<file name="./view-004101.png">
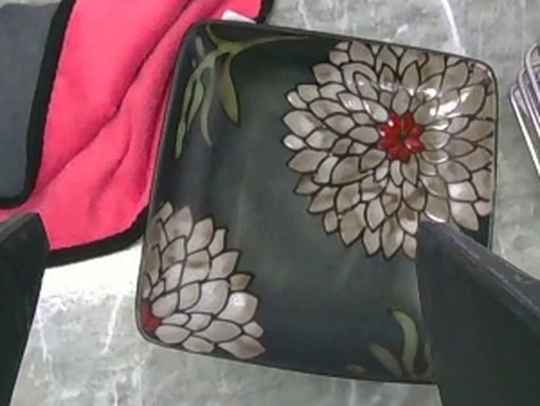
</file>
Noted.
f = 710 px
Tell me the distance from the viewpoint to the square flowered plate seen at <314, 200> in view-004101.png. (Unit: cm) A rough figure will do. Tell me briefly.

Approximately 42 cm.

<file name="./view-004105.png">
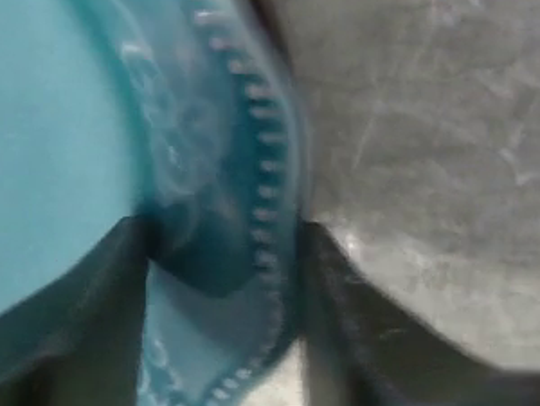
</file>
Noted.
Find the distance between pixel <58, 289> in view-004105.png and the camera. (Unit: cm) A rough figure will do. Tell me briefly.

Roughly 10 cm.

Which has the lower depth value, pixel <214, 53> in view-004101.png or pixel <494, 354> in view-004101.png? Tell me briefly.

Pixel <494, 354> in view-004101.png is closer.

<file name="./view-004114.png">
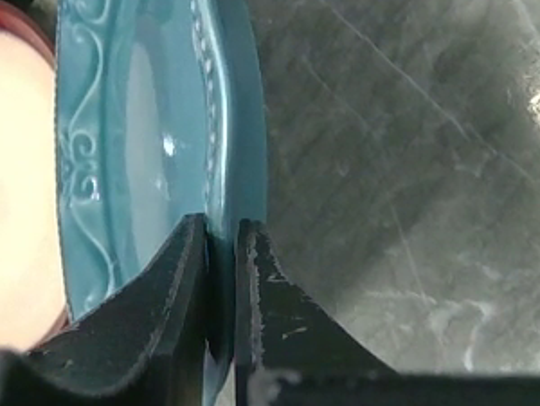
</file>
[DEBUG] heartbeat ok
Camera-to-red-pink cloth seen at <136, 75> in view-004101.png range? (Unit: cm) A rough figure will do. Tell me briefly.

I'd say 42 cm.

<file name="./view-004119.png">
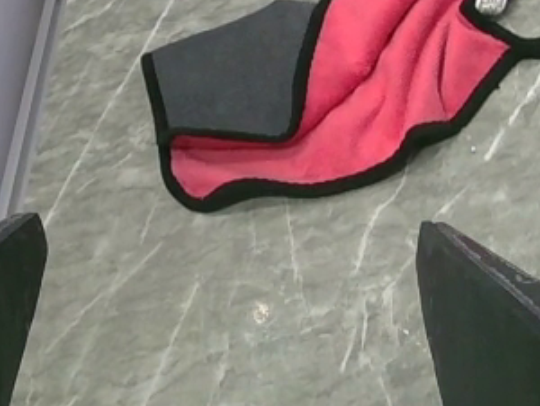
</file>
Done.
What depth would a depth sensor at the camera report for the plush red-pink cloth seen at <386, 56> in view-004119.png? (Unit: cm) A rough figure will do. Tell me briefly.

Approximately 46 cm.

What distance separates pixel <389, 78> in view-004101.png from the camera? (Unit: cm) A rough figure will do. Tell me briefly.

The camera is 43 cm from pixel <389, 78> in view-004101.png.

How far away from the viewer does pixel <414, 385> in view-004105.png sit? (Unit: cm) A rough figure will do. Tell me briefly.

Looks like 7 cm.

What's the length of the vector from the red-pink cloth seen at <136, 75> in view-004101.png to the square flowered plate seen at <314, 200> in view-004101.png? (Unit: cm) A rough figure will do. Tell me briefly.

13 cm or so.

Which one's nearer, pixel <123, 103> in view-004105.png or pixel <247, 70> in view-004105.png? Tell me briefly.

Looks like pixel <247, 70> in view-004105.png.

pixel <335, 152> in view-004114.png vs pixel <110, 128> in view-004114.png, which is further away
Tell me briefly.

Pixel <335, 152> in view-004114.png, by depth.

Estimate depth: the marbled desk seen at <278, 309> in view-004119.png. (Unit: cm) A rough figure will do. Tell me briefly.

Its depth is about 40 cm.

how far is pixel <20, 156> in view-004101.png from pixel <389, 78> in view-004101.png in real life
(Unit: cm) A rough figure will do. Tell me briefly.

Straight line: 22 cm.

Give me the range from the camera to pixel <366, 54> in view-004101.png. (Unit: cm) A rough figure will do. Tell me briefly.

About 42 cm.

